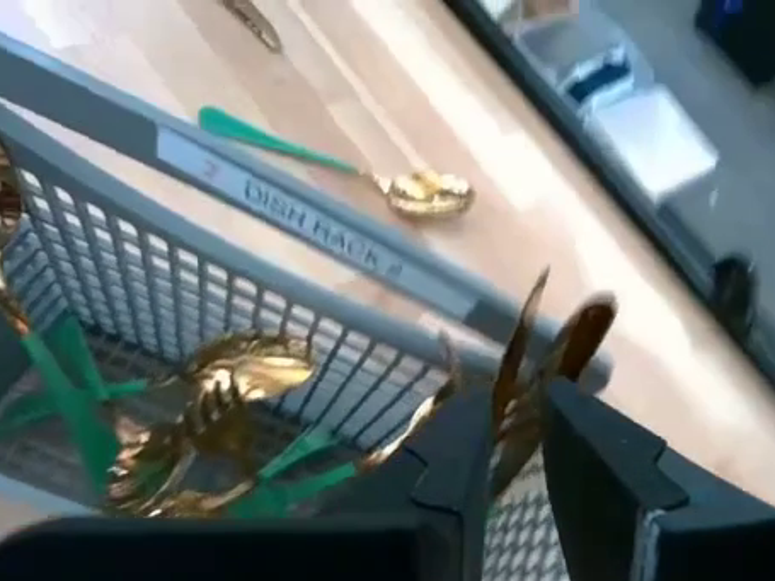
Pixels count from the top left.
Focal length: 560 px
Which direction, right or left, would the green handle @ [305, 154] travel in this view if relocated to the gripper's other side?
right

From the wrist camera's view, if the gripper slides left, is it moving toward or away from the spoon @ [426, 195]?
toward

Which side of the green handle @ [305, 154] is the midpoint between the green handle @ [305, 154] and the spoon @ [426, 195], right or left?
right

